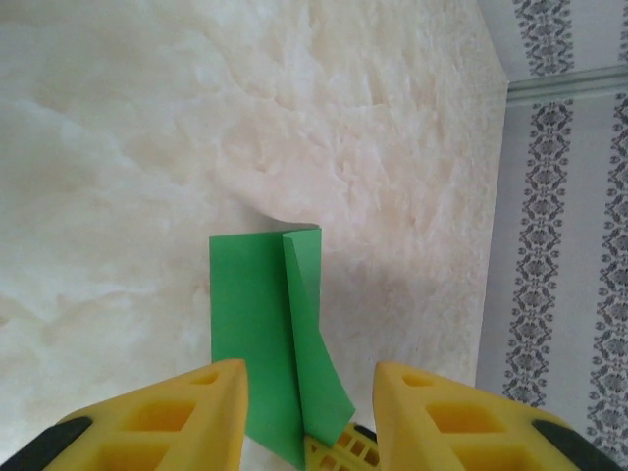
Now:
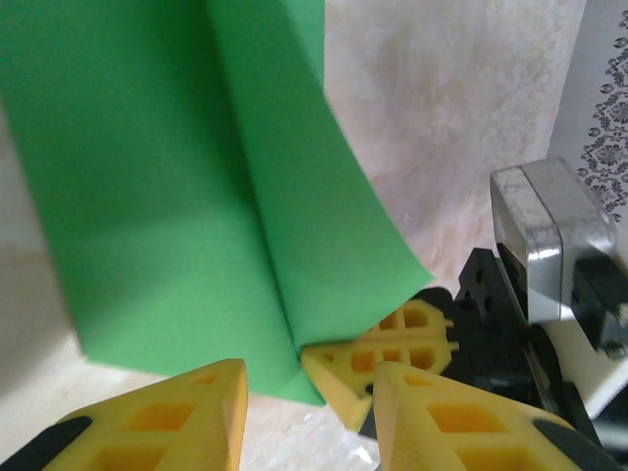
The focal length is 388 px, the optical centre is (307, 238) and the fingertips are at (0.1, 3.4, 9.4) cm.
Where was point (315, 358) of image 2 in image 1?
[308, 444]
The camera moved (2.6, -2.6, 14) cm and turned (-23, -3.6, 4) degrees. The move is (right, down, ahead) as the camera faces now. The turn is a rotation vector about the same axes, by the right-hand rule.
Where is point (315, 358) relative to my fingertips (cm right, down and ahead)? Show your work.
In image 1: (308, 444)
Lens distortion: small
Corrected for the turn = (308, 444) rotated by (23, 3.6, -4) degrees = (339, 271)
Parallax in y = 271 - 358 = -87 px
Pixels from centre = 271 - 238 = 33 px
Depth = (focal length * move down - pixels from centre * move ahead) / parallax = (388 * (-2.6) - 33 * 14) / (-87) = (-1008.8 - 462) / (-87) = -1470.8 / (-87) = 16.9 cm
Right of the camera = (x - centre x) * depth / focal length = (315 - 307) * 16.9 / 388 = 0.3 cm
Down from the camera = (y - centre y) * depth / focal length = (358 - 238) * 16.9 / 388 = 5.2 cm
From the fingertips = (right, down, depth) - fingertips = (0.3, 5.2, 16.9) - (0.1, 3.4, 9.4) = (0.2, 1.8, 7.5) cm
Is that point where the fingertips would close? no
